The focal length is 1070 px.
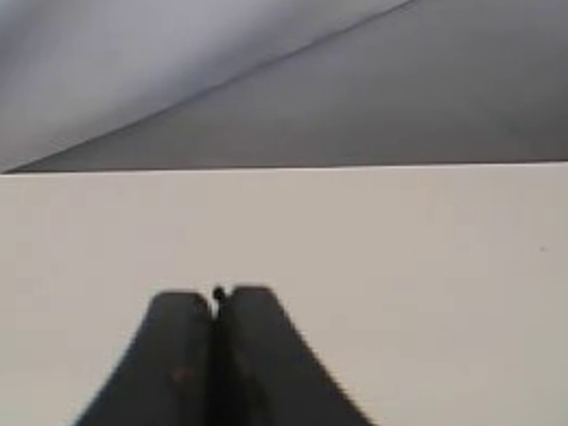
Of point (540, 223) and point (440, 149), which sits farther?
point (440, 149)

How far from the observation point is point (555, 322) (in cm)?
57.1

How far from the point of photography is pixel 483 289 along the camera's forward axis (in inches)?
23.50

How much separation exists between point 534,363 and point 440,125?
1.794ft

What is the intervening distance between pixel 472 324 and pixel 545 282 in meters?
0.067

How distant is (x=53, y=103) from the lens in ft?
2.997

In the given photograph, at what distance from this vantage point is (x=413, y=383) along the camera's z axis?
1.685ft

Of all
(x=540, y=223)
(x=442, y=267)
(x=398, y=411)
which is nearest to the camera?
(x=398, y=411)

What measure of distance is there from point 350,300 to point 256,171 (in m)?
0.169

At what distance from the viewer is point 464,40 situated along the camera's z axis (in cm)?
102.0

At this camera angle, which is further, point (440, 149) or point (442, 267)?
point (440, 149)

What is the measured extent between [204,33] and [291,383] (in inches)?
33.65

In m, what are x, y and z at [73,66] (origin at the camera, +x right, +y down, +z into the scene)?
(-0.180, -0.125, 0.903)

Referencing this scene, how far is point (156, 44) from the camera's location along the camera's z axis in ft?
3.013

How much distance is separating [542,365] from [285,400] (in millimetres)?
464

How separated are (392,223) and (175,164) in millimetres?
368

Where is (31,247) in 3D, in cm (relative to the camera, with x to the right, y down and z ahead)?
(-14.4, 2.0, 60.9)

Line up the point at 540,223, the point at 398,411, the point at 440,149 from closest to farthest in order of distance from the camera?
1. the point at 398,411
2. the point at 540,223
3. the point at 440,149

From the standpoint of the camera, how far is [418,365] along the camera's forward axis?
20.73 inches

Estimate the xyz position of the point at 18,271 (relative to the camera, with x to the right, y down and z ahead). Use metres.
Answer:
(-0.145, 0.032, 0.584)

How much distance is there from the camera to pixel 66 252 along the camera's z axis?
1.989 feet

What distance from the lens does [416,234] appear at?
651mm
